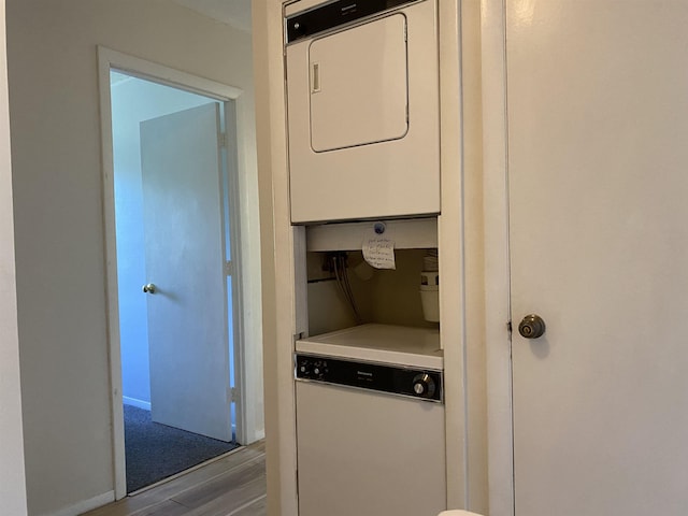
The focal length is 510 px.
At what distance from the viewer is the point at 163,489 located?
271 cm

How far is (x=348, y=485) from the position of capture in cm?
156

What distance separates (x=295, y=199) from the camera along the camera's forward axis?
1.66 m

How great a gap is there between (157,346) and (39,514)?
1.35m

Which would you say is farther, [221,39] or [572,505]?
[221,39]

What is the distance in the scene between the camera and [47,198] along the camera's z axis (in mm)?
2383

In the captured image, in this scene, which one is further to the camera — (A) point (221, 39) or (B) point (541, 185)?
(A) point (221, 39)

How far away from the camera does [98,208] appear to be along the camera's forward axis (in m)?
2.59

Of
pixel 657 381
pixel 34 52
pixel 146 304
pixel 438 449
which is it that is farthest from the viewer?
pixel 146 304

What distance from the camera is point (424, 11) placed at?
1.36m

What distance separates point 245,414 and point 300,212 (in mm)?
2052

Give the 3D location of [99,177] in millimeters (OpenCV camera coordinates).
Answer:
(-1246, -408, 2590)

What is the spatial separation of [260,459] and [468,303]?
2.19 m

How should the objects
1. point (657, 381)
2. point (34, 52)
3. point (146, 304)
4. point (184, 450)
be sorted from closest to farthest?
point (657, 381), point (34, 52), point (184, 450), point (146, 304)

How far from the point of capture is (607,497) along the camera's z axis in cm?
115

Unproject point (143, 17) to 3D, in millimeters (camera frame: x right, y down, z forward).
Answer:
(-1098, -1316, 2785)

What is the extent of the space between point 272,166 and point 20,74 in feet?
4.66

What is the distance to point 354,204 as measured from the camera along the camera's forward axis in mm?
1515

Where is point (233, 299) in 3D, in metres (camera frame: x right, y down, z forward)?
(-0.70, 0.26, 3.24)

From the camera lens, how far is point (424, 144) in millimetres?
1372

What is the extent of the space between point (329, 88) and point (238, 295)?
1.95 meters

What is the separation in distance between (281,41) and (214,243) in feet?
5.89
